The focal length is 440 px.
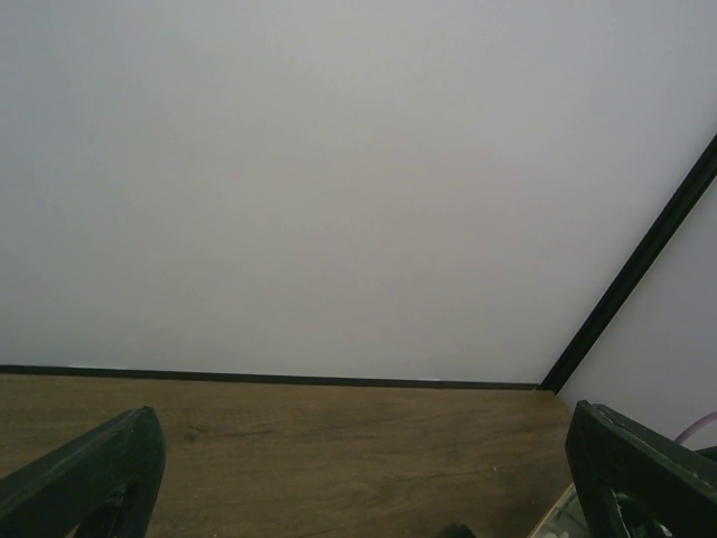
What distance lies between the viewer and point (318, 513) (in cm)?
47.7

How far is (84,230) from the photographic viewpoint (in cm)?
46.8

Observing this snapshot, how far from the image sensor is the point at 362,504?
508 mm

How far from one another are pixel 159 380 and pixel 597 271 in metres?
0.781

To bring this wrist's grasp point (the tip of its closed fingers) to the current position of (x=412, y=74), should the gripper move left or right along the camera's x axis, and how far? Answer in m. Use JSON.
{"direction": "right", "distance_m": 0.057}

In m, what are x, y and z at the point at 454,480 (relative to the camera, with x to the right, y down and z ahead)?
(0.124, 0.283, 0.595)

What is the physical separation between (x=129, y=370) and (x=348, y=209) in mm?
359

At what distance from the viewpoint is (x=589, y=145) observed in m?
0.664

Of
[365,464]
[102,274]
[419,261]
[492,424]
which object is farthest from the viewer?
[492,424]

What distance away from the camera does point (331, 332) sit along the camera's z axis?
2.198 ft

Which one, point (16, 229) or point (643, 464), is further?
point (16, 229)

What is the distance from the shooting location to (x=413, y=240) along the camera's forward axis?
637mm

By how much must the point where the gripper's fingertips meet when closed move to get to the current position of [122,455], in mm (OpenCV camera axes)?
(-45, -1, -15)

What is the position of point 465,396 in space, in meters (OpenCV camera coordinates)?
(0.184, 0.221, 0.787)

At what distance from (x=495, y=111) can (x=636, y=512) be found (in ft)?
1.878

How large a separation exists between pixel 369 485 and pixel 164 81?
503mm

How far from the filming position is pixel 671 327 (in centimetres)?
79.7

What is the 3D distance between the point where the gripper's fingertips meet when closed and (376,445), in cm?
54.6

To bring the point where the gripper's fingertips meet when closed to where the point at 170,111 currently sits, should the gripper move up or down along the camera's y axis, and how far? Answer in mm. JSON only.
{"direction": "up", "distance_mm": 197}

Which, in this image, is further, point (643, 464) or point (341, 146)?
point (341, 146)

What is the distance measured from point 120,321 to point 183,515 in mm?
244

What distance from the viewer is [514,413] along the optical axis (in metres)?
0.798

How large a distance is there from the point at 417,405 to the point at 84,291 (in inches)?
19.71

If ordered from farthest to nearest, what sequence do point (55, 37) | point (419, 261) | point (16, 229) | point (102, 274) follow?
point (419, 261), point (102, 274), point (16, 229), point (55, 37)

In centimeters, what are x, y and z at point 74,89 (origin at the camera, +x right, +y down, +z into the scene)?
(-26.7, -17.0, 40.1)

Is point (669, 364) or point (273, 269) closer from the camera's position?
point (273, 269)

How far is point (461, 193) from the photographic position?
624 millimetres
